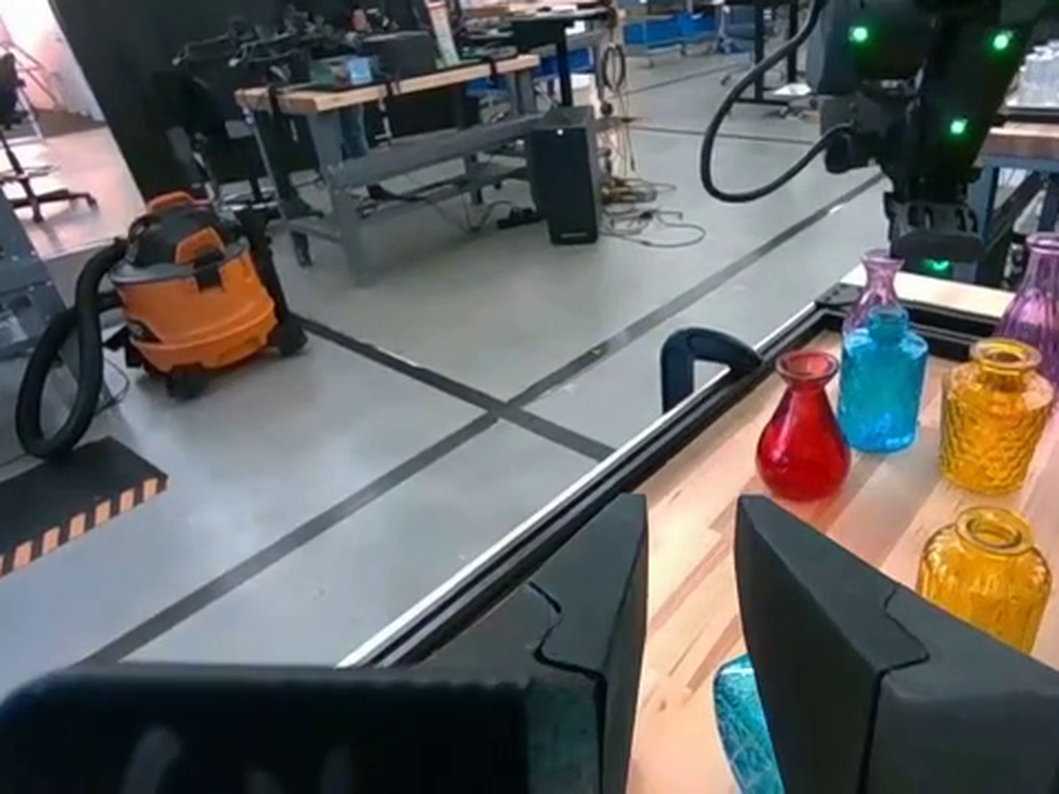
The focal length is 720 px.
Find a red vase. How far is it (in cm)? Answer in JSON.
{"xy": [804, 459], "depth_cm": 51.0}
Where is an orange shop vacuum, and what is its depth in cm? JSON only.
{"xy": [197, 296], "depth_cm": 247.0}
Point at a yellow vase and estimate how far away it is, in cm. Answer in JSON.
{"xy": [987, 576], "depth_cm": 34.3}
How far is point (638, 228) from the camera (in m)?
3.75
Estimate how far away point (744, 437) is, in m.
0.60
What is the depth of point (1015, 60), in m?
0.42
